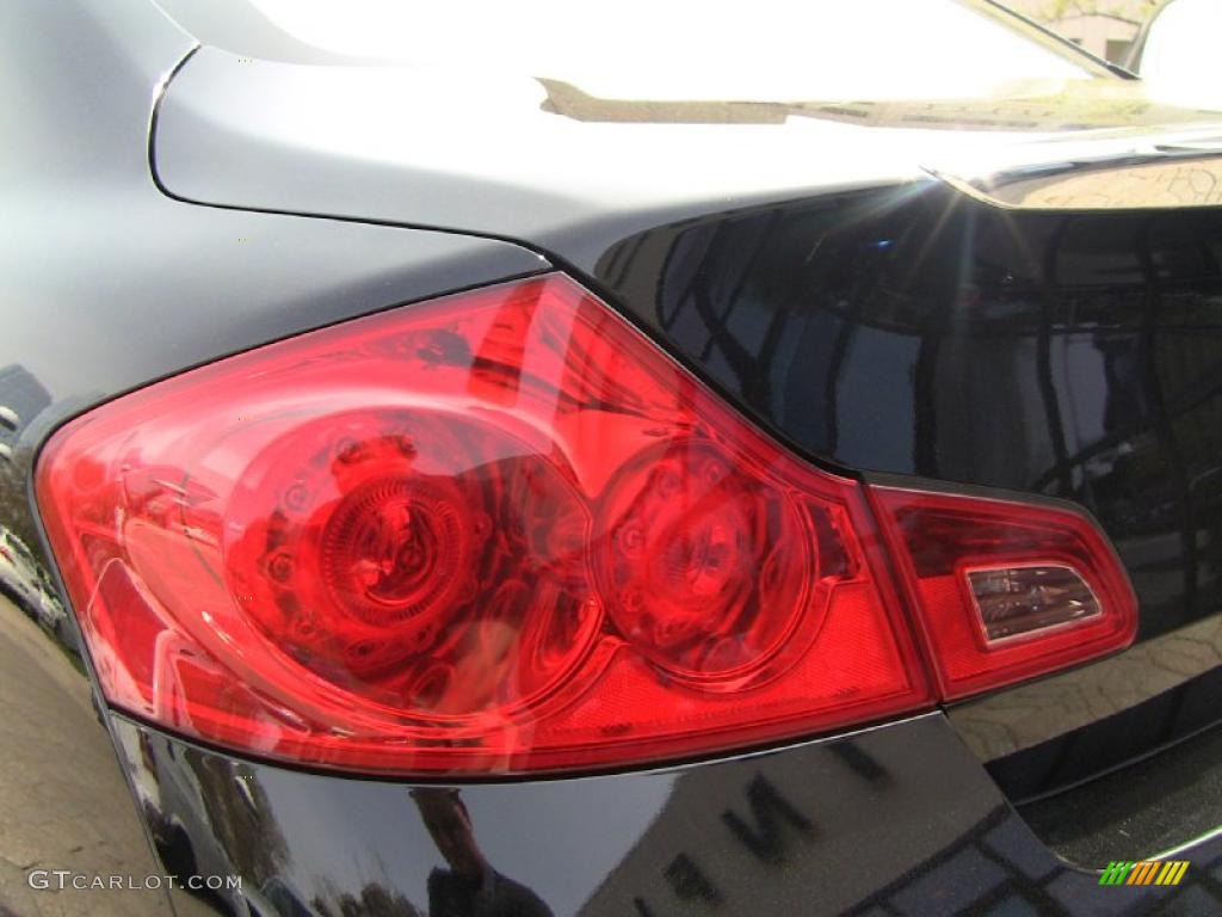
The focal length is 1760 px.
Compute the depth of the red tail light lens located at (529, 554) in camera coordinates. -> 31.7 in.
